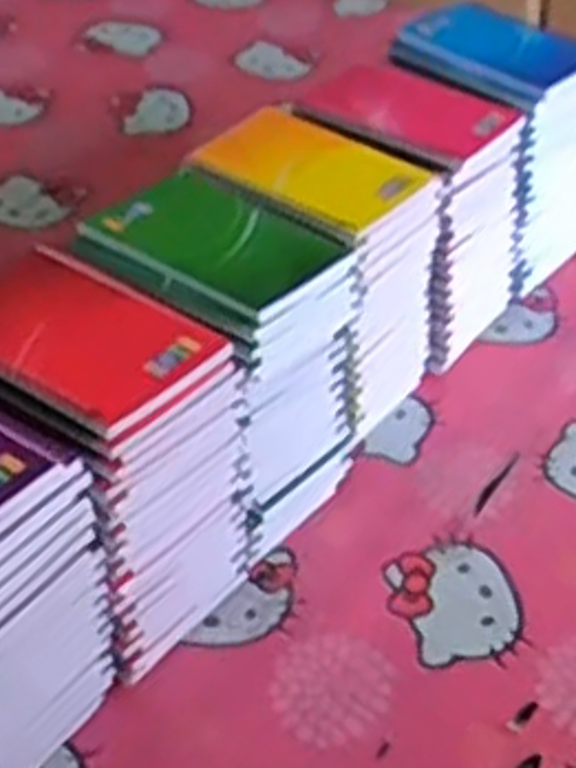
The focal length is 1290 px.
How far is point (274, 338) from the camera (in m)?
0.683
